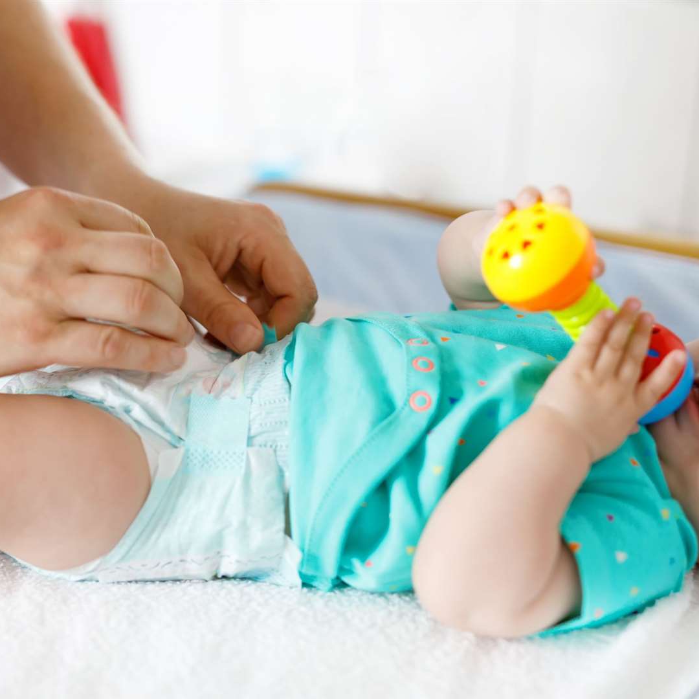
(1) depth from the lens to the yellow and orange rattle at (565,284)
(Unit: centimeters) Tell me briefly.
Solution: Roughly 63.7 cm.
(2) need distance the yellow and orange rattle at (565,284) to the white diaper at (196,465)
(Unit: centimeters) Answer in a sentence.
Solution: It's about 20.0 cm.
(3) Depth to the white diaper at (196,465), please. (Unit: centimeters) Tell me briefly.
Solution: Estimated at 72.2 cm.
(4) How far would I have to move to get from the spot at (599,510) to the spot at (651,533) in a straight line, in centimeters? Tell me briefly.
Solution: 2.6 cm
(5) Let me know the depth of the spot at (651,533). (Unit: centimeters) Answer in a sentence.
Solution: It's roughly 68.7 cm from the lens.
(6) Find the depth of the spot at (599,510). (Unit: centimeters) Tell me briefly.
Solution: Close to 68.9 cm.
